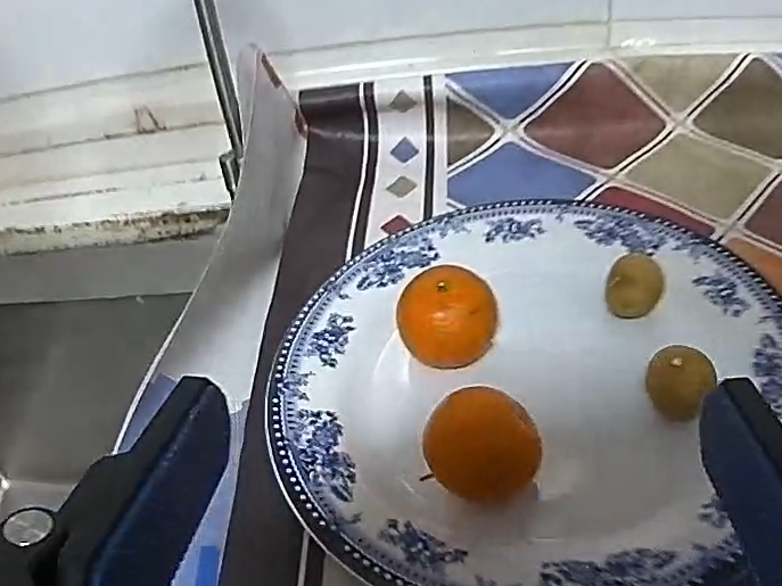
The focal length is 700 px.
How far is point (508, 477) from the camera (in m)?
0.214
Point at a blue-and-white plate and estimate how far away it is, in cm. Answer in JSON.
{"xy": [620, 533], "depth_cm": 21.3}
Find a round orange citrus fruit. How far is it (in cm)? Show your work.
Location: (482, 446)
Edges: (439, 403), (524, 488)
Span in the image = √((524 - 439)² + (488 - 403)²) = 120 px
Actual span ≈ 4.0 cm
Depth = focal length · actual span / span in the image = 700 · 4.0 / 120 = 23.3 cm
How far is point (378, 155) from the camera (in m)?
0.427
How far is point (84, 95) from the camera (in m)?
0.422
